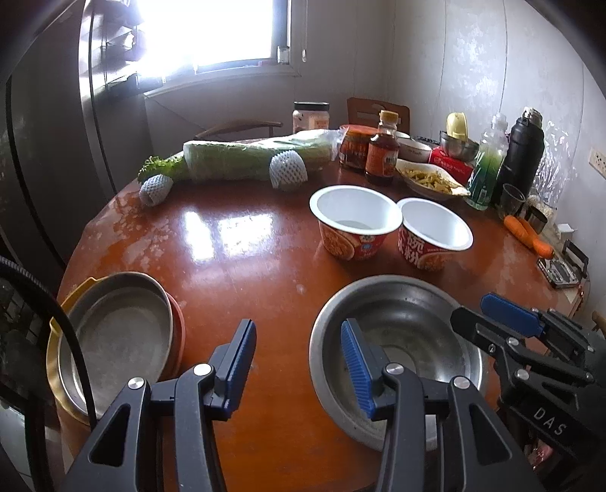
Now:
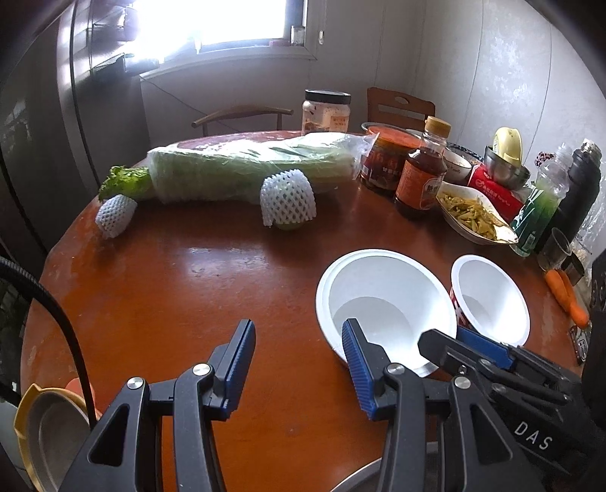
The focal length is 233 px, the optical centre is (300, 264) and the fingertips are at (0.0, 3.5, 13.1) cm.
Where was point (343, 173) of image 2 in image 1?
[324, 155]
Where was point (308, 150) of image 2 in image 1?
[299, 141]
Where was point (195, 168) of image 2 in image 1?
[221, 154]
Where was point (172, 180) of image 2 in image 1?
[203, 164]
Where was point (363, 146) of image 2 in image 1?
[338, 137]
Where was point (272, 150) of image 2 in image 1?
[275, 142]
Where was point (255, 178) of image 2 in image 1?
[264, 161]
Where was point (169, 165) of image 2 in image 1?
[201, 152]
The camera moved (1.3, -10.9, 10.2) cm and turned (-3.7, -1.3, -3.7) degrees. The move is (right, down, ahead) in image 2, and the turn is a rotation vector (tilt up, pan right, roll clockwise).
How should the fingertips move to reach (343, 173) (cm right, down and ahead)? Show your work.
In image 1: (324, 155)
Lens distortion: too large to triangulate
Depth by eye ≈ 28.5 cm
Right of the camera ≈ 5.6 cm
Down from the camera ≈ -11.9 cm
Offset = (right, down, depth) - fingertips = (5.6, -11.9, 28.5) - (0.0, 3.5, 13.1) = (5.6, -15.4, 15.4) cm
Between the fingers? no
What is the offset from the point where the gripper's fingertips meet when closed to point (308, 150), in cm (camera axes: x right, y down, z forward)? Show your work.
In image 1: (299, 141)
Lens distortion: too large to triangulate
Depth by eye ≈ 28.3 cm
Right of the camera ≈ 1.1 cm
Down from the camera ≈ -15.2 cm
Offset = (right, down, depth) - fingertips = (1.1, -15.2, 28.3) - (0.0, 3.5, 13.1) = (1.1, -18.7, 15.2) cm
Between the fingers? no
